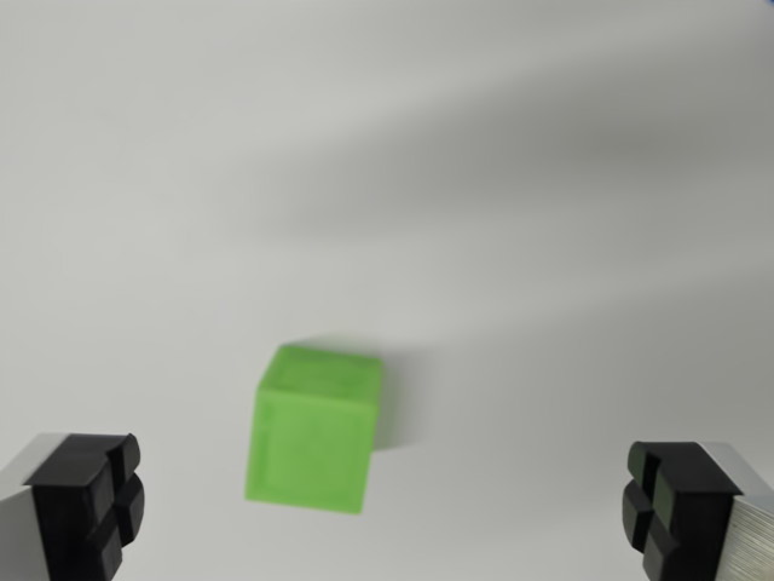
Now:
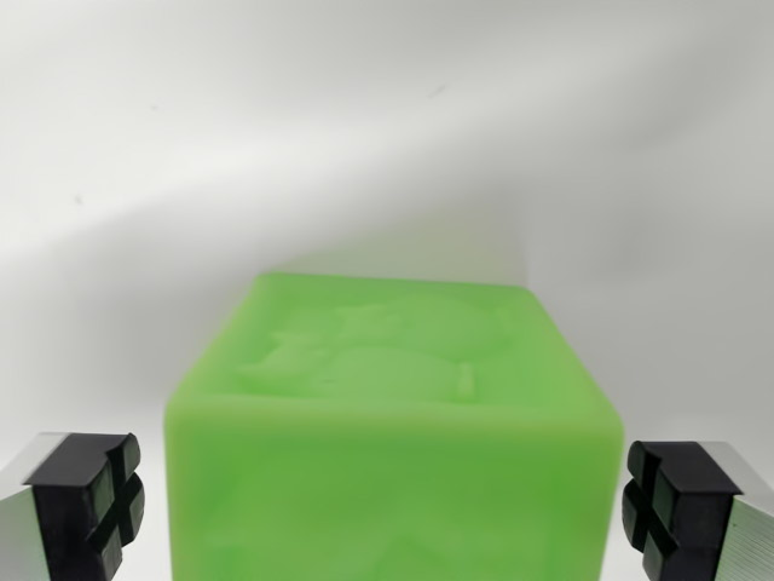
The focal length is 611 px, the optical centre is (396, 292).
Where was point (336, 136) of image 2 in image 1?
[318, 298]
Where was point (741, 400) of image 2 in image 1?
[462, 407]
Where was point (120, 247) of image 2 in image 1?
[235, 328]
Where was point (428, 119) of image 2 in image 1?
[350, 296]
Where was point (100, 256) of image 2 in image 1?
[227, 331]
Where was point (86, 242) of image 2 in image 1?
[223, 326]
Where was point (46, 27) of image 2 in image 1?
[222, 255]
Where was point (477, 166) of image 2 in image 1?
[366, 313]
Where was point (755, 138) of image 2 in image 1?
[462, 314]
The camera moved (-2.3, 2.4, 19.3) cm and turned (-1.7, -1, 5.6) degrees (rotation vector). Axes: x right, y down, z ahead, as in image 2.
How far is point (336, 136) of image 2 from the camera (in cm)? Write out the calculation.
Match in image 1: (318, 298)
Lens distortion: small
With the camera's turn undone = (318, 298) rotated by (1.7, 1, -5.6) degrees = (329, 287)
Shift in y = 287 - 136 = 151 px
Pixels from centre = 287 - 292 = -5 px
Depth = (focal length * move down - pixels from centre * move ahead) / shift = (611 * 2.4 - (-5) * 19.3) / 151 = (1466.4 - (-96.5)) / 151 = 1562.9 / 151 = 10.4 cm
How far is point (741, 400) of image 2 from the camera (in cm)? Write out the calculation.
Match in image 1: (462, 407)
Lens distortion: small
With the camera's turn undone = (462, 407) rotated by (1.7, 1, -5.6) degrees = (482, 381)
Shift in x = 482 - 741 = -259 px
Pixels from centre = 482 - 396 = 86 px
Depth = (focal length * move right - pixels from centre * move ahead) / shift = (611 * (-2.3) - 86 * 19.3) / (-259) = (-1405.3 - 1659.8) / (-259) = -3065.1 / (-259) = 11.8 cm
